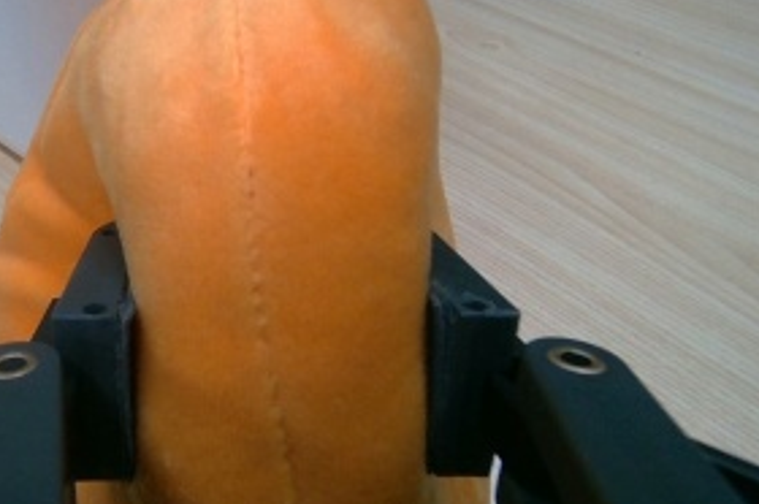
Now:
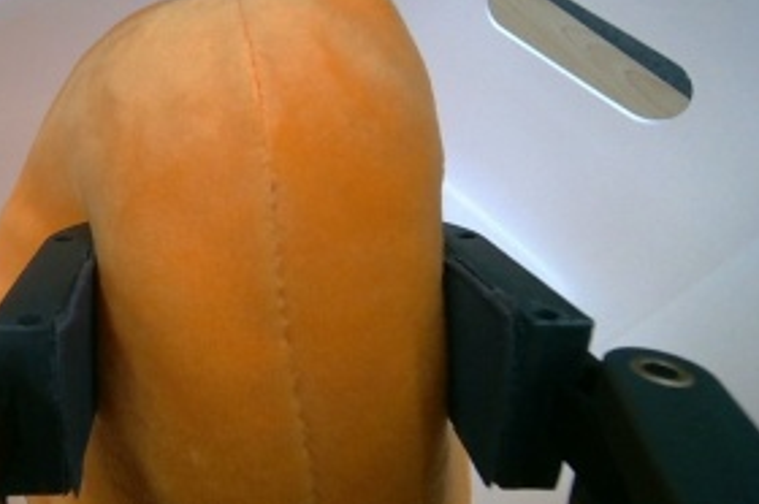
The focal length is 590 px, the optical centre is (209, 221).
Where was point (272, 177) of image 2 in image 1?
moved
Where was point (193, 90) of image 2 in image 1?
moved
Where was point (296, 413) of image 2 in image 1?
moved
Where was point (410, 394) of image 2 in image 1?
moved
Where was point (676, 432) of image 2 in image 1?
on the gripper
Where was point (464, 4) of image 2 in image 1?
out of view
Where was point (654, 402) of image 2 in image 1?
on the gripper
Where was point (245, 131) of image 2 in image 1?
moved
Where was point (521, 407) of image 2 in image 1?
on the gripper
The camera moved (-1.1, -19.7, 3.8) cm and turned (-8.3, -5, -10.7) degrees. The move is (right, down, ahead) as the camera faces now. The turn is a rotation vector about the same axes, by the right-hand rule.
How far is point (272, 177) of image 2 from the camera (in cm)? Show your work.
Same point in image 1: it moved, so can't triangulate
Depth: about 7.3 cm
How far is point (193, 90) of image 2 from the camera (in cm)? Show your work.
Same point in image 1: it moved, so can't triangulate
Depth: about 7.6 cm
